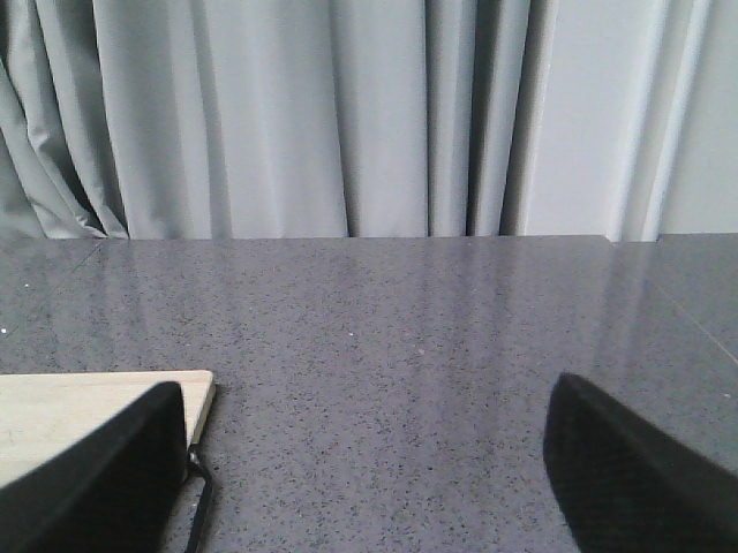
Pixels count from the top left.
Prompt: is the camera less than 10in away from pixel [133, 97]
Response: No.

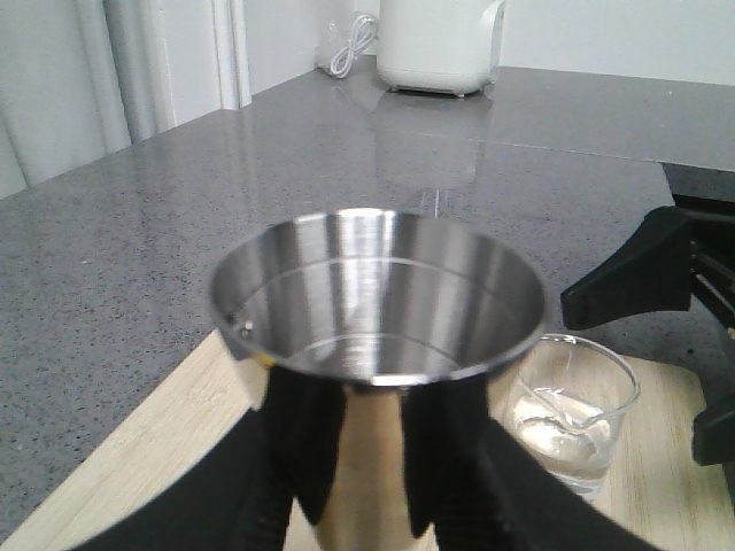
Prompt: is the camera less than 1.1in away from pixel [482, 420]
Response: No.

